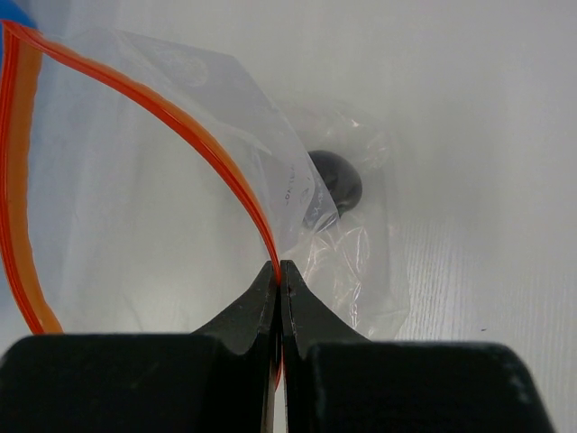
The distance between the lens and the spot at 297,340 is 71 millimeters.
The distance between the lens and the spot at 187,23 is 362 millimeters.
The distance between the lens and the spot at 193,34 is 360 millimeters.
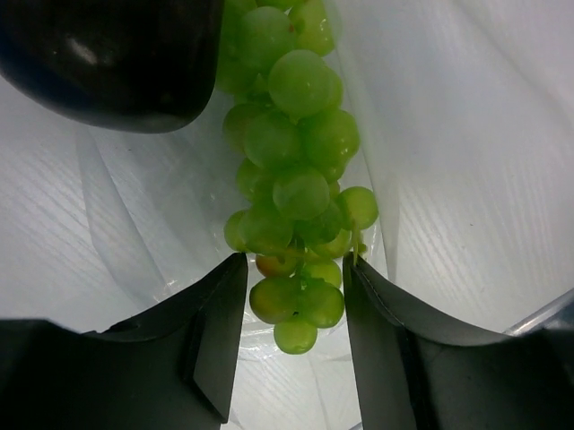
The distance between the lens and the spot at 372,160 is 170 millimeters.
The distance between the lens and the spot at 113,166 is 141 millimeters.
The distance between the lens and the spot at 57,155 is 134 millimeters.
